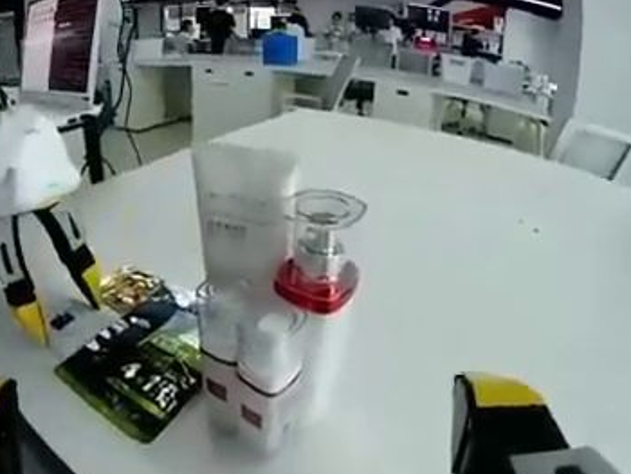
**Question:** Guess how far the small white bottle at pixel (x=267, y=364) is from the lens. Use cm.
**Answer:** It's roughly 17.5 centimeters from the lens.

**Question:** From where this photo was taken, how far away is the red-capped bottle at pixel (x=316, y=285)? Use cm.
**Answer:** It's 18.7 centimeters away.

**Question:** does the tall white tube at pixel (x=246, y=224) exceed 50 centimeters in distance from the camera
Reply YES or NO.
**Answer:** NO

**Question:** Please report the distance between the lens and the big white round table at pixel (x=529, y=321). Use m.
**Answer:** I'd say 0.363 meters.

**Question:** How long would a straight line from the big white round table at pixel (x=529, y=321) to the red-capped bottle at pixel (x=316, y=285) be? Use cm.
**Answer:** 30.3 centimeters

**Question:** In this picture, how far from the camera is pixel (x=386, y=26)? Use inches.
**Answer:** About 172.6 inches.

